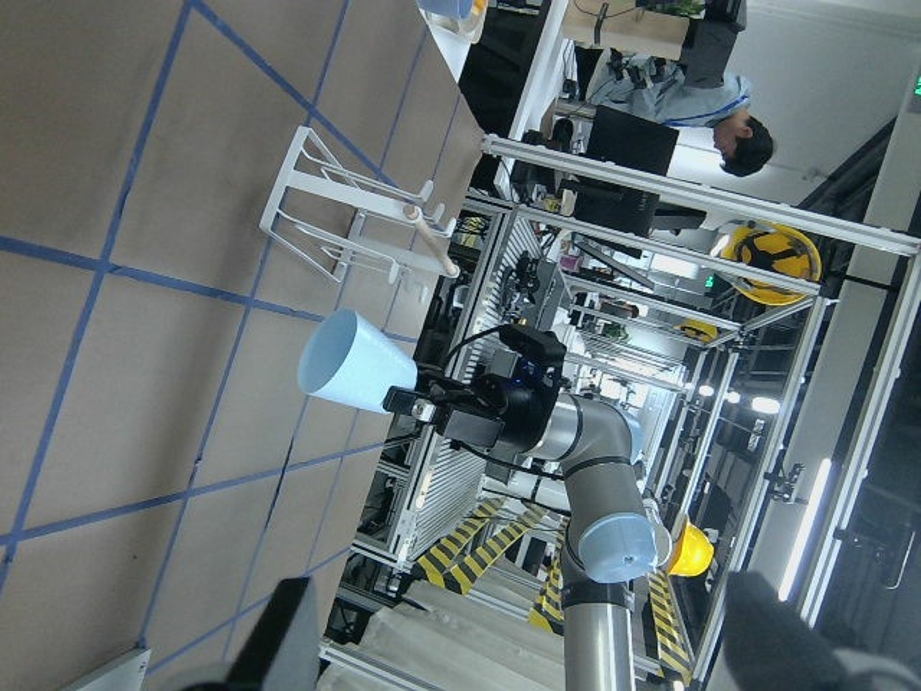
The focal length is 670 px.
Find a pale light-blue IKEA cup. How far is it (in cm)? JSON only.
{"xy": [350, 366], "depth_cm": 54.7}
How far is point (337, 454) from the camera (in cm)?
122.6
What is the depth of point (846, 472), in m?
1.30
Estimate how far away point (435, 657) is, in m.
2.20
